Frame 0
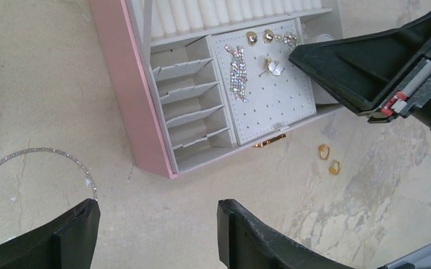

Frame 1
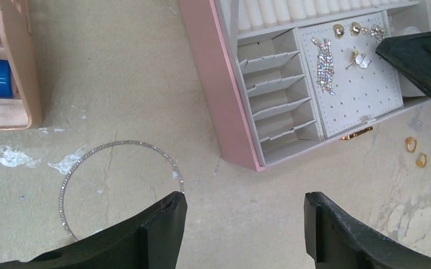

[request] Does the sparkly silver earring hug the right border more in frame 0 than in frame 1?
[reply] No
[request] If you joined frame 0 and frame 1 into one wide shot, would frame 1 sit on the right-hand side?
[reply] No
